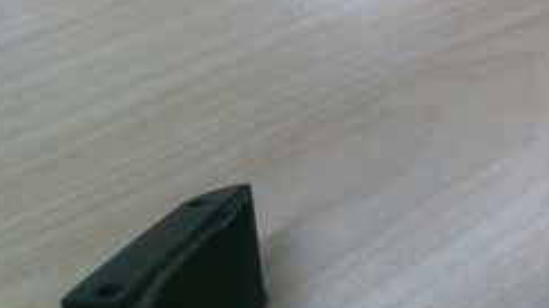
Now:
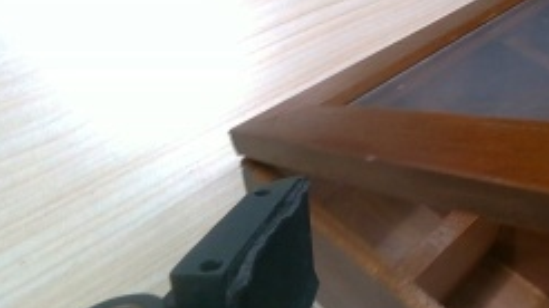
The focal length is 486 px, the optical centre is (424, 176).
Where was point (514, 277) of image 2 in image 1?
out of view
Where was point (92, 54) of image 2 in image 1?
out of view
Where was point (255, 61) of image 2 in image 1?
out of view
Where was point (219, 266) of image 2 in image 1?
on the gripper
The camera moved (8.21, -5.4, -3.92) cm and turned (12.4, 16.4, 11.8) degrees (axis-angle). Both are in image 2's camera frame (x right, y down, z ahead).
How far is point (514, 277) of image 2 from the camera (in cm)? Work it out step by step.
Match in image 1: out of view, so can't triangulate
Depth by eye: about 19.7 cm
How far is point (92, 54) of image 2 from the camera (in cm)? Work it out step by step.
Match in image 1: out of view, so can't triangulate
Depth by eye: about 26.3 cm
